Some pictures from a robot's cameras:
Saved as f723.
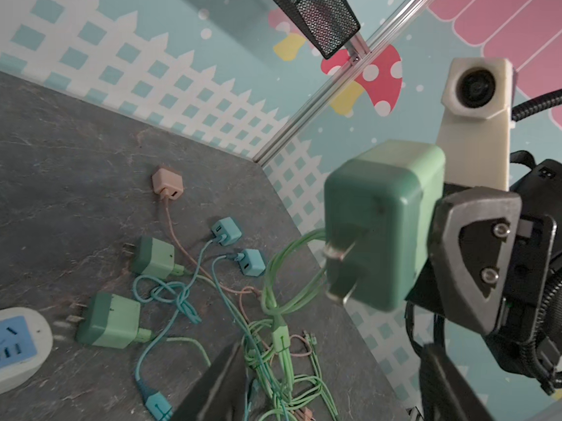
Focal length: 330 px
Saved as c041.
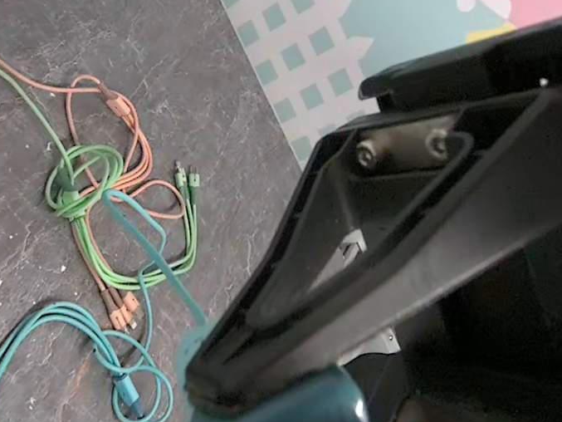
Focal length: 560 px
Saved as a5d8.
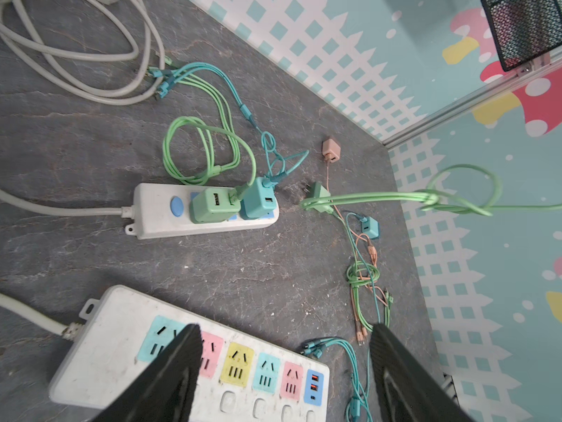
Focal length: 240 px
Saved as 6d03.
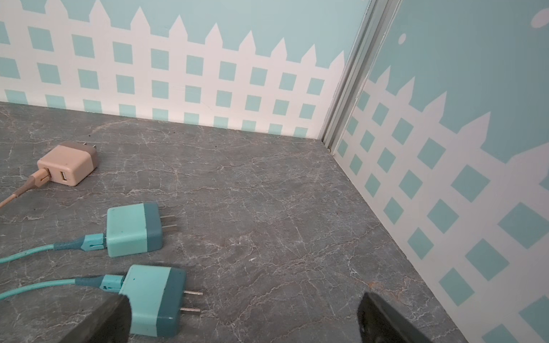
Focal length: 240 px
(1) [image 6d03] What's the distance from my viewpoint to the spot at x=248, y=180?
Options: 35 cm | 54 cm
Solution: 35 cm
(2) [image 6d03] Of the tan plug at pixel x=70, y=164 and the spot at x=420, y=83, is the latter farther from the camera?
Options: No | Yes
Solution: Yes
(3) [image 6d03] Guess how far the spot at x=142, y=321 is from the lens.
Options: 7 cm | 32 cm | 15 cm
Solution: 15 cm
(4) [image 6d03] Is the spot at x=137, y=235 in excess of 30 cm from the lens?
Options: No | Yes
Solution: No
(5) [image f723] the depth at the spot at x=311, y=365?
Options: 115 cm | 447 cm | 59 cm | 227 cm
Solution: 59 cm
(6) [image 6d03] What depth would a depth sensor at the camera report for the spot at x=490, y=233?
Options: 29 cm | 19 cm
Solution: 29 cm
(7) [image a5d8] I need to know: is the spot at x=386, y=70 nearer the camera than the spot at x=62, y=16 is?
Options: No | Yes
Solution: No
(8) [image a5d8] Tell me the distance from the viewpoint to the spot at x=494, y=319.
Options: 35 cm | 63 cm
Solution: 63 cm
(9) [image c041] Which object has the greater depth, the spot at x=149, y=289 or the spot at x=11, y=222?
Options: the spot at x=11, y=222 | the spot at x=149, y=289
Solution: the spot at x=149, y=289
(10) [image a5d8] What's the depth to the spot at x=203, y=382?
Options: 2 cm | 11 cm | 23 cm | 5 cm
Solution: 23 cm
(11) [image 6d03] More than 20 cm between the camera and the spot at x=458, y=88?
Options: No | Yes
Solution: Yes
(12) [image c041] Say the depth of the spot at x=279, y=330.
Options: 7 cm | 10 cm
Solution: 10 cm
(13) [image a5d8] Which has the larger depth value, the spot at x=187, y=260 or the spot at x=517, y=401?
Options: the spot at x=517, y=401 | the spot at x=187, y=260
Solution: the spot at x=517, y=401
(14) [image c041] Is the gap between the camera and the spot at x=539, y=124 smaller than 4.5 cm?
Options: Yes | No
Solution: No
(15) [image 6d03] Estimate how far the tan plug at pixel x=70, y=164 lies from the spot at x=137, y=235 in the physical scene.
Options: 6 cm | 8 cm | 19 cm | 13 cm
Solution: 13 cm
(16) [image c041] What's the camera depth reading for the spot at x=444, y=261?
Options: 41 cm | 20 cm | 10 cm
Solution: 10 cm
